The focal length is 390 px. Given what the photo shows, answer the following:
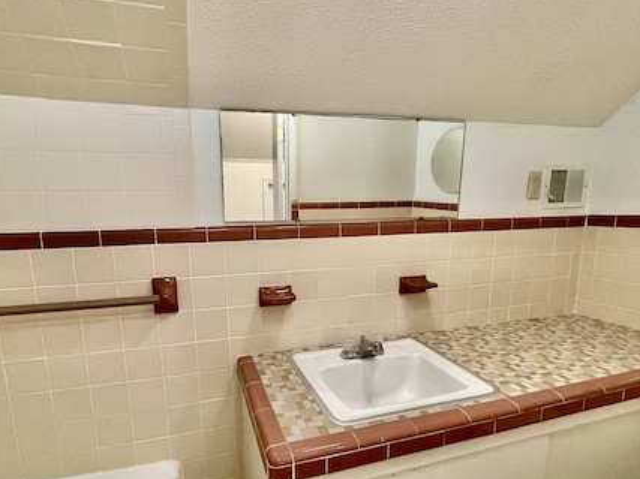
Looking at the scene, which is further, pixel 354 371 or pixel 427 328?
pixel 427 328

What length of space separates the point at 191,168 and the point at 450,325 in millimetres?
1171

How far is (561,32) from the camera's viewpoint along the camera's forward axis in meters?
1.23

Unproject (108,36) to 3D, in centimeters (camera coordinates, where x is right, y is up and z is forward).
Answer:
(-50, 47, 95)

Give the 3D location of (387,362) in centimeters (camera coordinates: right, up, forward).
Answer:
(24, -45, 136)

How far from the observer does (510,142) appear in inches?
64.4

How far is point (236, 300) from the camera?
129 cm

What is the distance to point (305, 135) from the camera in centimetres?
139

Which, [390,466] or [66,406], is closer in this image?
[390,466]

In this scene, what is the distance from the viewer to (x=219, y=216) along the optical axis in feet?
4.14

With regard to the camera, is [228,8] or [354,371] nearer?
[228,8]

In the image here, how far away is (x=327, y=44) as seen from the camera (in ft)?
3.66

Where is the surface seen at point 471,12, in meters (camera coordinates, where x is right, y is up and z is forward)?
(0.39, 0.59, 1.11)

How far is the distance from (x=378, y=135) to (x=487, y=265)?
70 cm

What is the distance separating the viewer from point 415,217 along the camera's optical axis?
1.54m

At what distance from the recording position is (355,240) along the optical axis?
143cm

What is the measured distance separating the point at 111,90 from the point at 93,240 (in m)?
0.42

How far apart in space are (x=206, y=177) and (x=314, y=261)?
0.46 m

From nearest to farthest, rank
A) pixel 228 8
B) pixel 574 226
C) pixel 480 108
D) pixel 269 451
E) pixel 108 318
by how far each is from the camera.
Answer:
pixel 269 451 < pixel 228 8 < pixel 108 318 < pixel 480 108 < pixel 574 226

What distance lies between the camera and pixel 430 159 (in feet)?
5.14

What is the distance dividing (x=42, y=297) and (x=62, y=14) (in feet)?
2.43

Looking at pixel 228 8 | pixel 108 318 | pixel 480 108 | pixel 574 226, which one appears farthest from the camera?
pixel 574 226

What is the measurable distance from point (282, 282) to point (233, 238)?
23cm
